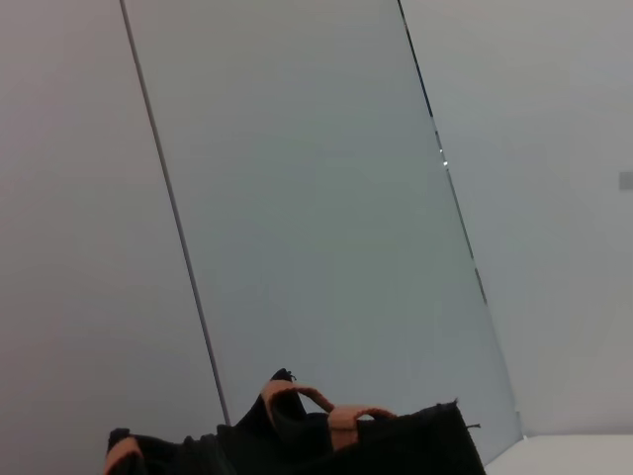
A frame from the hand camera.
**For this image, determine the depth of the spot at [400, 178]. Use cm. Number only.**
71.0

**In this picture, how far from the camera is the grey panelled wall @ [317, 199]? Use cm. Number only.**
60.9

**How far from the camera would you say the spot at [510, 300] is? Use cm. Number only.**
74.1

**distance from camera to the spot at [413, 268]? Use cm. Number only.**
68.9

